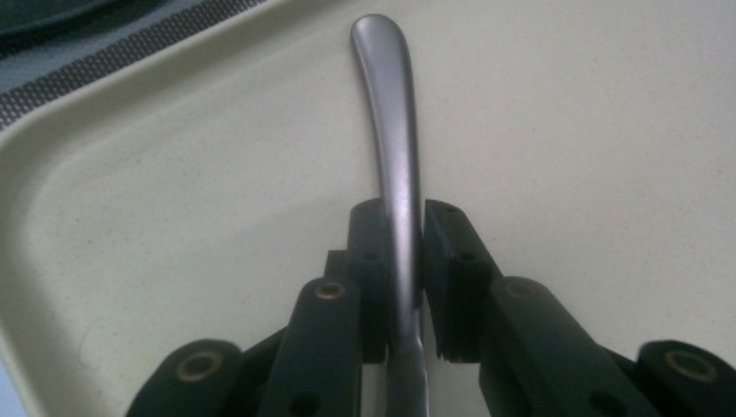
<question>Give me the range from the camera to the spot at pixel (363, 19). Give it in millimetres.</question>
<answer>119 mm.</answer>
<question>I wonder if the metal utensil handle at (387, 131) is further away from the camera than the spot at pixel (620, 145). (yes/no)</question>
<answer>No.</answer>
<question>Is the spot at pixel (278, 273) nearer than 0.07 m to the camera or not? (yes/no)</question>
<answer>No.</answer>
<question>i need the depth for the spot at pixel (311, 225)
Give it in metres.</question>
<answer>0.118 m.</answer>
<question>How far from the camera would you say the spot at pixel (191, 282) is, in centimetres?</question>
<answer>11.0 cm.</answer>
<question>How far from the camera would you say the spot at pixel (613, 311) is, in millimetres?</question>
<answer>123 mm.</answer>
